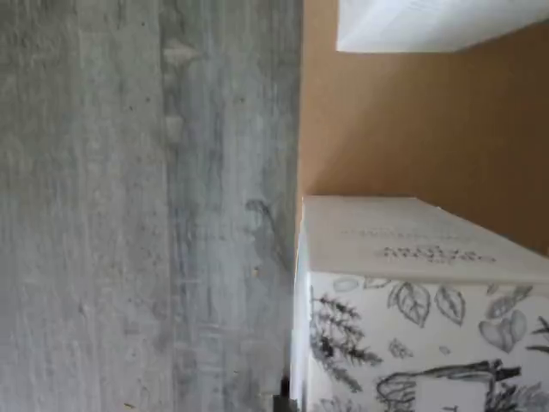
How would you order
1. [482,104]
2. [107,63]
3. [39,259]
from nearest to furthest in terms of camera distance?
[482,104], [107,63], [39,259]

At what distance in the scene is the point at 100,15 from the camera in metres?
0.34

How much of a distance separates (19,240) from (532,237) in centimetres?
34.1

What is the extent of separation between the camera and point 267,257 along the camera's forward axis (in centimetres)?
38.1

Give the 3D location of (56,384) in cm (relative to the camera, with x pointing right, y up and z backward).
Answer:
(-17.2, -12.9, -39.6)

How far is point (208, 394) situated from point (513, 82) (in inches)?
11.90

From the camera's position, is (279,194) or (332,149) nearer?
(332,149)

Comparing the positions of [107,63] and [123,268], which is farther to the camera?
[123,268]

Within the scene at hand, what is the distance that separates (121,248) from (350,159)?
184 millimetres

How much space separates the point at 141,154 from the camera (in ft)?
1.19

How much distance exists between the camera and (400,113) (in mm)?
291

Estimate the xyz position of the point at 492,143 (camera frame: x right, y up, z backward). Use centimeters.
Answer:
(11.9, 4.0, -29.3)

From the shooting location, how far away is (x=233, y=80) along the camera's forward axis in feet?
1.17

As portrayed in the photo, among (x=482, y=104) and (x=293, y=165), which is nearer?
(x=482, y=104)

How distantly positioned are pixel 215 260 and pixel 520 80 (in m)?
0.23

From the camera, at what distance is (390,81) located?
0.29 m

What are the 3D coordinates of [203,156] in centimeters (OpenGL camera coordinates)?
(-5.5, 4.1, -36.5)

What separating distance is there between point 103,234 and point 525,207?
279mm

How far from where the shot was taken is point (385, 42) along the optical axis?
0.24m

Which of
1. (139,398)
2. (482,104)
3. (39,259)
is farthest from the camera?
(139,398)

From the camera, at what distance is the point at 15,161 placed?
36.2 centimetres

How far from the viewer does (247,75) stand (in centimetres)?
35.5

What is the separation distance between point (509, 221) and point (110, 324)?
0.28 m
